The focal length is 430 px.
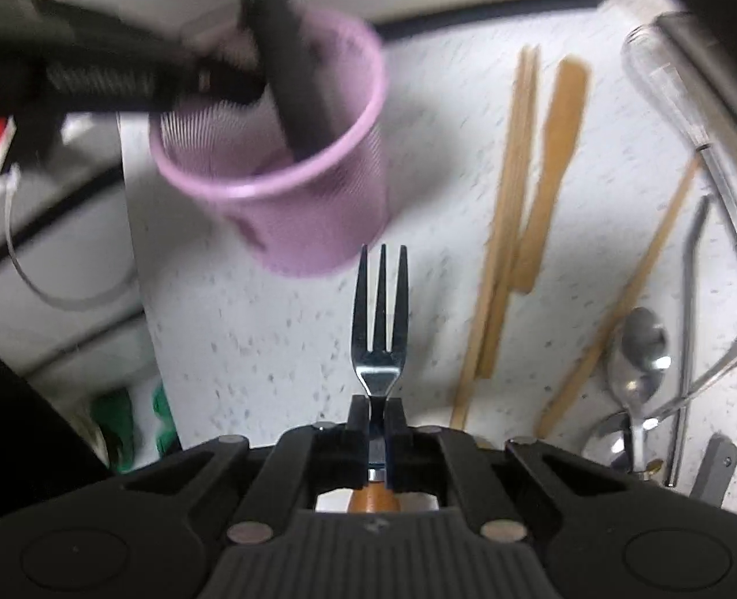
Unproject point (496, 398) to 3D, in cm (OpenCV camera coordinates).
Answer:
(6.1, 4.7, 19.6)

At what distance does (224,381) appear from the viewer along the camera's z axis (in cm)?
21.0

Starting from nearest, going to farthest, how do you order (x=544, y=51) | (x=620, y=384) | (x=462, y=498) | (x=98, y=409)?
1. (x=462, y=498)
2. (x=620, y=384)
3. (x=544, y=51)
4. (x=98, y=409)

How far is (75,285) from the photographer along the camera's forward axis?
0.474 m

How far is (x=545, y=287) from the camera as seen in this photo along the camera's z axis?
0.680 feet

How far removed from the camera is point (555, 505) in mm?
59

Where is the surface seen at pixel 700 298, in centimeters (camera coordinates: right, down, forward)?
(19.4, -0.2, 19.7)

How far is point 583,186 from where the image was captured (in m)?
0.220

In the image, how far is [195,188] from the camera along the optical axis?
127 mm

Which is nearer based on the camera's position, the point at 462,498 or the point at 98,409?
the point at 462,498

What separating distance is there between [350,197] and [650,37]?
0.306 metres

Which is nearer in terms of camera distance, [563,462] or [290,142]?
[563,462]

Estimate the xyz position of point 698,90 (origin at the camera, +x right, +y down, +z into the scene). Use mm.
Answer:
(241, -157, 220)

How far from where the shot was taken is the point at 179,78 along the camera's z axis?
102 millimetres

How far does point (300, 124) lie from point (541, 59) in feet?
0.616

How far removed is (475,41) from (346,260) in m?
0.187

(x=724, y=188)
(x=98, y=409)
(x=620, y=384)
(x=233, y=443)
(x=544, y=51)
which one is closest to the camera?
(x=233, y=443)

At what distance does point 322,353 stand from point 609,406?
0.485ft

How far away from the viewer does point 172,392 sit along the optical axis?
8.29 inches

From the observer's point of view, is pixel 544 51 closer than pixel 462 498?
No

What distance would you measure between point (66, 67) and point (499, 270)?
19.9 cm

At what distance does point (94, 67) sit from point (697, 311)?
288 mm

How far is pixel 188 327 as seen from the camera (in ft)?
0.719
